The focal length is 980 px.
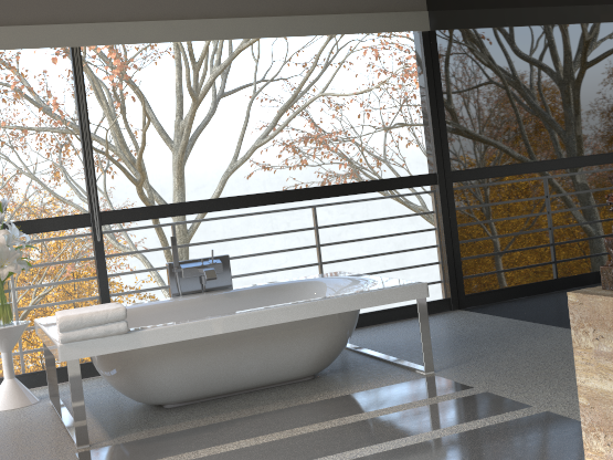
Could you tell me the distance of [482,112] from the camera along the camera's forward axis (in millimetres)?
6884

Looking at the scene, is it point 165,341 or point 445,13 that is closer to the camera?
point 165,341

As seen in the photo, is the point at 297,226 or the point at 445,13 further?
the point at 297,226

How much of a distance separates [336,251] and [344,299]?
12.4ft

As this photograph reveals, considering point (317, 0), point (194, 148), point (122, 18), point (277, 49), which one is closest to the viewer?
point (122, 18)

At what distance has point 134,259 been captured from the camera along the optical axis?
27.3 ft

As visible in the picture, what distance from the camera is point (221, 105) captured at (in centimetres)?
870

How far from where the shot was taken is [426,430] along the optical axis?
428cm

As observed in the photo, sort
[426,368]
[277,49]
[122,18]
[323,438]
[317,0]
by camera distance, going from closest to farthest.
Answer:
[323,438] < [426,368] < [122,18] < [317,0] < [277,49]

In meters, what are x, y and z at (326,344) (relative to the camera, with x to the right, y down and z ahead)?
(0.11, 0.64, 5.52)

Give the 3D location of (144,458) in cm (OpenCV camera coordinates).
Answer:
(-71, 101, 447)

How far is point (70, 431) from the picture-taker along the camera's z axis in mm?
5103

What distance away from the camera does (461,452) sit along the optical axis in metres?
3.88

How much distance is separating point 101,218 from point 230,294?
3.68ft

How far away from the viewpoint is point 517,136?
6.48 m

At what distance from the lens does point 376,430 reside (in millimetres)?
4392

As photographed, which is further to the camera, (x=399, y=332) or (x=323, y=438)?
(x=399, y=332)

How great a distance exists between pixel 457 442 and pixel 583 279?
2.31 m

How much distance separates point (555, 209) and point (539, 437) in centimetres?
252

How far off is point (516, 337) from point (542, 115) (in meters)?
1.43

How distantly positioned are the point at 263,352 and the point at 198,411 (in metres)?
0.46

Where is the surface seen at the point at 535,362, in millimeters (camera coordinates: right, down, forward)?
(1263, 732, 5356)

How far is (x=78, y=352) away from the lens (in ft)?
15.7
